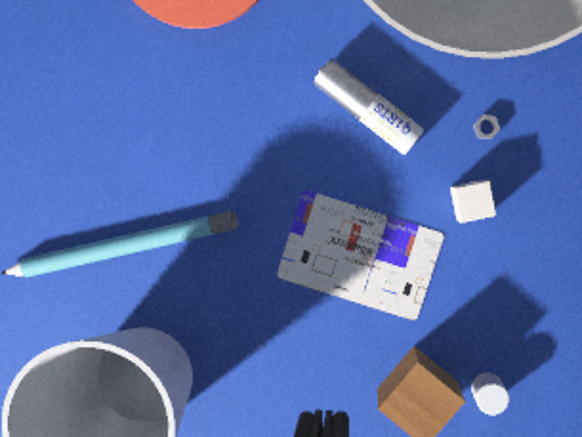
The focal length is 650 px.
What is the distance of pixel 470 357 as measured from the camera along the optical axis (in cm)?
37.5

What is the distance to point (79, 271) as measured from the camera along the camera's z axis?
400 millimetres

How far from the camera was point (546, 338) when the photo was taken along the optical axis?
0.368m

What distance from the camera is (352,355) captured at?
38.4 centimetres

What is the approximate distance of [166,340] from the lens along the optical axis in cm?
38.1

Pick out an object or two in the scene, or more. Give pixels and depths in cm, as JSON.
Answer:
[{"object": "cube", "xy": [418, 397], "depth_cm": 34.7}, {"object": "nut", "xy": [489, 119], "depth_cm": 35.7}, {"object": "card", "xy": [359, 254], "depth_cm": 37.8}, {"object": "battery", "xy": [367, 105], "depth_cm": 35.3}, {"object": "cylinder", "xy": [491, 394], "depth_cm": 35.5}]

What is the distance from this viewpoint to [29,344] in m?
0.407

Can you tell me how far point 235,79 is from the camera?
1.245ft

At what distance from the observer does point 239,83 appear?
0.380 meters
